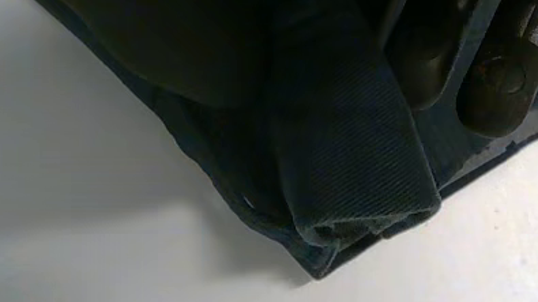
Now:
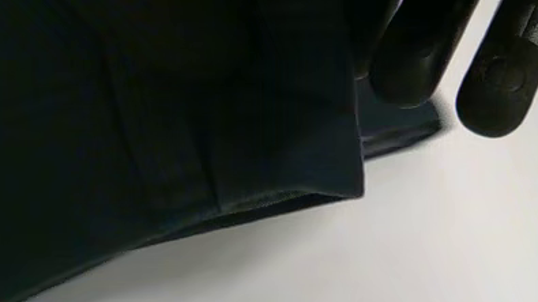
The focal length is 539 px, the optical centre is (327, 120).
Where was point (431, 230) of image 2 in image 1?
out of view
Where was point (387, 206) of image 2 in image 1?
out of view
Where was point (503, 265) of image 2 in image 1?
out of view
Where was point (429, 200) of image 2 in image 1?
out of view
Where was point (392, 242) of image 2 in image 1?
out of view
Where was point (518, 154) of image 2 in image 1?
out of view
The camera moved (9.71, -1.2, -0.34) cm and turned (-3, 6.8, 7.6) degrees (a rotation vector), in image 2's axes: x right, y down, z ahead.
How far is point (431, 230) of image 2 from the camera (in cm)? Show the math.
Same point in image 1: out of view, so can't triangulate
Depth by eye ≈ 29.8 cm
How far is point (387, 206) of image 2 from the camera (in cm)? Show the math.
Same point in image 1: out of view, so can't triangulate
Depth by eye ≈ 28.1 cm
